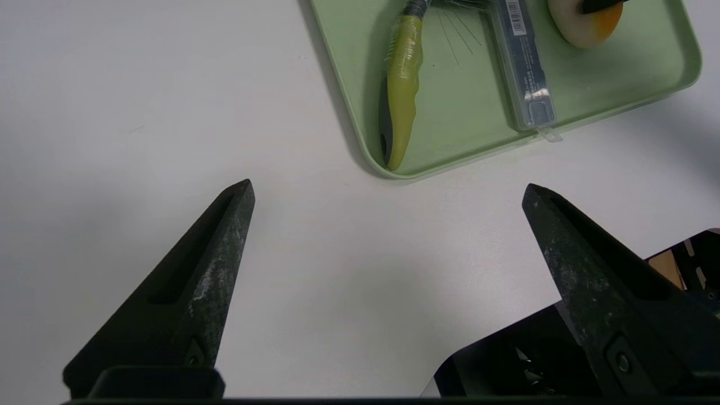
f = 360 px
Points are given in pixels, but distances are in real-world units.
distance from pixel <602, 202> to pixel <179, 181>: 37 cm
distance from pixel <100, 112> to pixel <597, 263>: 30 cm
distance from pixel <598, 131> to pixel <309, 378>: 34 cm
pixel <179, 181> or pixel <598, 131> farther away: Pixel <598, 131>
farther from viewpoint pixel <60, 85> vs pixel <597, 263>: Pixel <60, 85>
